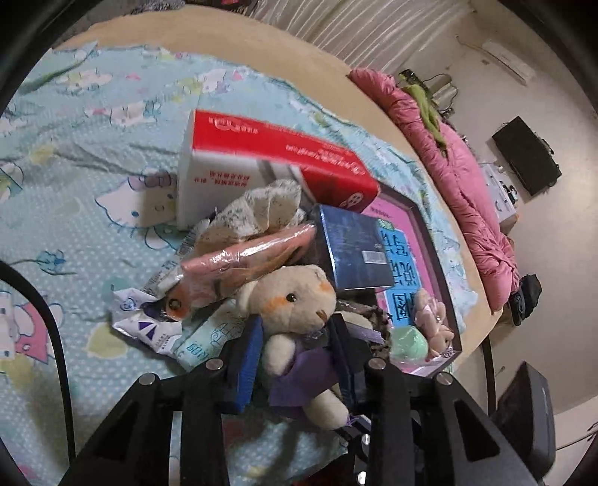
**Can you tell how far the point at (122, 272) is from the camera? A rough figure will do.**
Around 0.13 m

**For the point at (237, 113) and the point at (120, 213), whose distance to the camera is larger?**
The point at (237, 113)

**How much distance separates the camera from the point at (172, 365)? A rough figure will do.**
Around 0.13 m

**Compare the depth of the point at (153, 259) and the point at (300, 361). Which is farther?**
The point at (153, 259)

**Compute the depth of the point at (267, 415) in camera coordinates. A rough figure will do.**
Around 0.15 m

